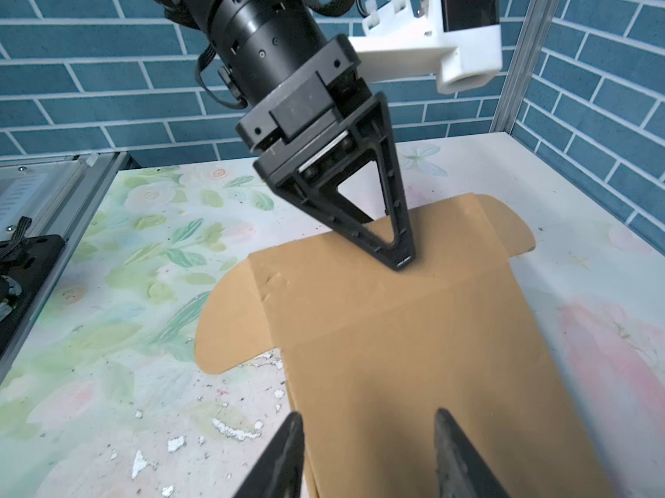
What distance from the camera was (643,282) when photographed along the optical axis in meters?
0.31

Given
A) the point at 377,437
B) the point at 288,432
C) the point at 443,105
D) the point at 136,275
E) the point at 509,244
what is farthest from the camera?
the point at 443,105

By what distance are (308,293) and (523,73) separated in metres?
0.65

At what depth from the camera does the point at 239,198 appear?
445mm

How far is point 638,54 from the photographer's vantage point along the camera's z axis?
1.208 feet

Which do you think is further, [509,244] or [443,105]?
[443,105]

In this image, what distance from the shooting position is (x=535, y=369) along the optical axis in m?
0.15

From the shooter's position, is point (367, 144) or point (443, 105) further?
point (443, 105)

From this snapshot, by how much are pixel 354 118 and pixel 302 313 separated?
91mm

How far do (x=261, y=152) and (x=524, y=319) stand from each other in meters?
0.17

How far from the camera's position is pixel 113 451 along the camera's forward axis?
231mm

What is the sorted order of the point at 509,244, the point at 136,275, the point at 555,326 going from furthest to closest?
1. the point at 136,275
2. the point at 555,326
3. the point at 509,244

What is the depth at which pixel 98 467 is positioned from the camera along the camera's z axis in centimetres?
22.6

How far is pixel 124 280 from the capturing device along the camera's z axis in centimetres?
34.7

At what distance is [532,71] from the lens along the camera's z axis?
541 mm

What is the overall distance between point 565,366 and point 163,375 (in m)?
0.36

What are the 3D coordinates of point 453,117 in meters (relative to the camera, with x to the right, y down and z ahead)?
(0.258, -0.258, 0.607)

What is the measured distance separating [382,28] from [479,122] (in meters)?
0.57

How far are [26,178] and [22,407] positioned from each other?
0.37 m

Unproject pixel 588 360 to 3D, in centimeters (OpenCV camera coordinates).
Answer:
(24.1, 9.8, 25.0)

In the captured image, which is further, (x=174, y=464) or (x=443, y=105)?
(x=443, y=105)

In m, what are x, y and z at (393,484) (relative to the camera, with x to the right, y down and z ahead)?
(0.028, 0.099, 0.127)

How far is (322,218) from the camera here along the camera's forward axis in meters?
0.15
